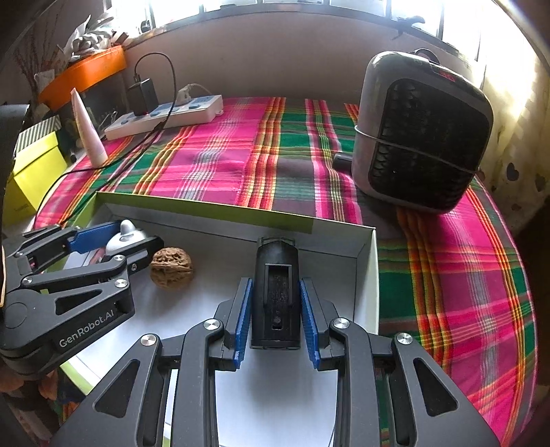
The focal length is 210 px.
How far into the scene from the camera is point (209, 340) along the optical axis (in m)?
0.069

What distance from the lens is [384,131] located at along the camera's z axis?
0.404 ft

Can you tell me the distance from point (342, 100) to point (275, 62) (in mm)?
172

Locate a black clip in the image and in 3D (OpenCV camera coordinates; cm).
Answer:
(276, 292), at (0.2, 3.3, 10.9)

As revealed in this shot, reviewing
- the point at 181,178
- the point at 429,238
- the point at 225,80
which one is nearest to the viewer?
the point at 429,238

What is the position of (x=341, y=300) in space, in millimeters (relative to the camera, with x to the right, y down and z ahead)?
(43, 44, 124)

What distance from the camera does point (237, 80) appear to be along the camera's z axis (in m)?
0.387

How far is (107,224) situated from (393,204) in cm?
25.2

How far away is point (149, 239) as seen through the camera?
13.0 centimetres

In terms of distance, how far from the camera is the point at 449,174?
0.396ft

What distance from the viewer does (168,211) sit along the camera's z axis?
14.5 cm

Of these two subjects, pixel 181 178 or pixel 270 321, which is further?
pixel 181 178

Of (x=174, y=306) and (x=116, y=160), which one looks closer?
(x=174, y=306)

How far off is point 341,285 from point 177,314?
0.360 ft

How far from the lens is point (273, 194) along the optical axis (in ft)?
0.606

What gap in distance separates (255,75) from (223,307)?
1.556ft

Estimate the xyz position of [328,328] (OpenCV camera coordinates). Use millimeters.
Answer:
(21, 38, 74)

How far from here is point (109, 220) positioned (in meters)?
0.171
